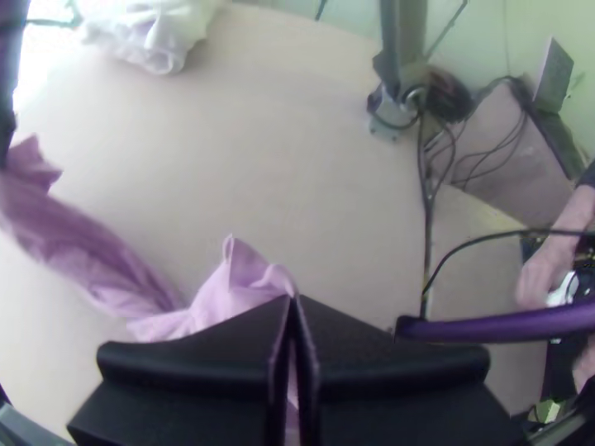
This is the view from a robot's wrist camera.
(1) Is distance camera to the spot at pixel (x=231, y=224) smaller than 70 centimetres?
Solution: yep
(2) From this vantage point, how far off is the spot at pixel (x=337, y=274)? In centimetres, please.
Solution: 34.1 centimetres
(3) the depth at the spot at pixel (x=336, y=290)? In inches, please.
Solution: 13.1 inches
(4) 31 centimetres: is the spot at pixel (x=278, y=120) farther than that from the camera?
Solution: yep
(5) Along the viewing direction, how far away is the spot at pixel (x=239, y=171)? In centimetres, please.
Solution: 35.7 centimetres
